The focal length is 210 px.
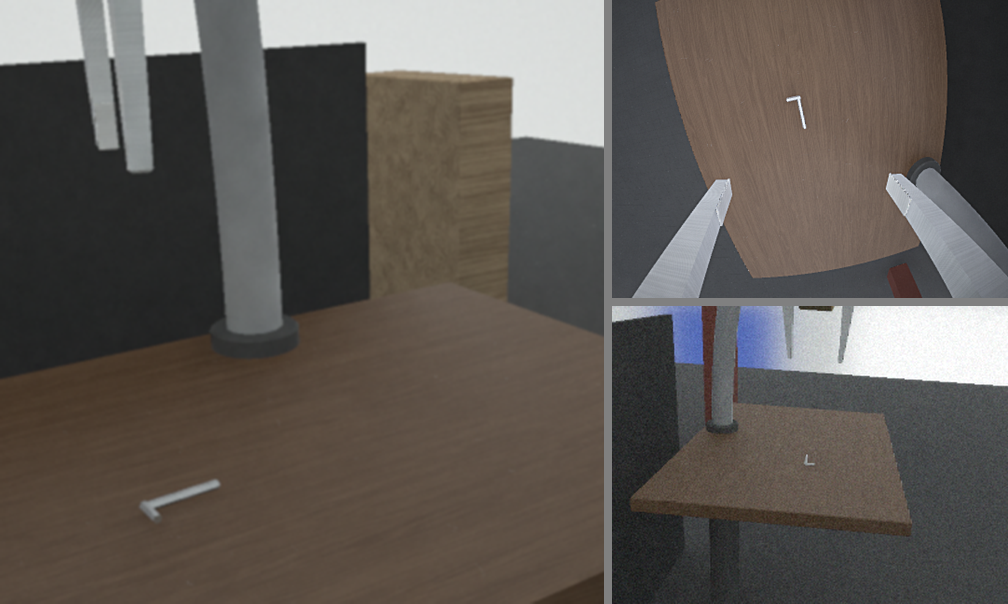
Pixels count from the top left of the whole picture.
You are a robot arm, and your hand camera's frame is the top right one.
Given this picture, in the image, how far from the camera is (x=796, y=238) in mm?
494

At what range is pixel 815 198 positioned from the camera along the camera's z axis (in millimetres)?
443

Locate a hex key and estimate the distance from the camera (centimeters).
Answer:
(799,107), 35.1 centimeters

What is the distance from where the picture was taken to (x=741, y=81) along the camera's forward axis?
0.325 metres

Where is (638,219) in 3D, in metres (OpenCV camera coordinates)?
(-1.277, 0.580, 1.194)

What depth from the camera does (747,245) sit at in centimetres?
49.2

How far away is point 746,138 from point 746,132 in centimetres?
1.3

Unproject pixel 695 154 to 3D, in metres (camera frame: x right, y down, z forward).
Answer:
(-0.220, 0.014, 0.371)

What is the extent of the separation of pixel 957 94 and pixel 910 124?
1.081ft

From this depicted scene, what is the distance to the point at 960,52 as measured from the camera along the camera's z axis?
478mm

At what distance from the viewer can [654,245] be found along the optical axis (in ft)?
4.357

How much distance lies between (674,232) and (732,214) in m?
1.241

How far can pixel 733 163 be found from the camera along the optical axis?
1.270 feet

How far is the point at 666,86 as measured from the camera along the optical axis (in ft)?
2.773
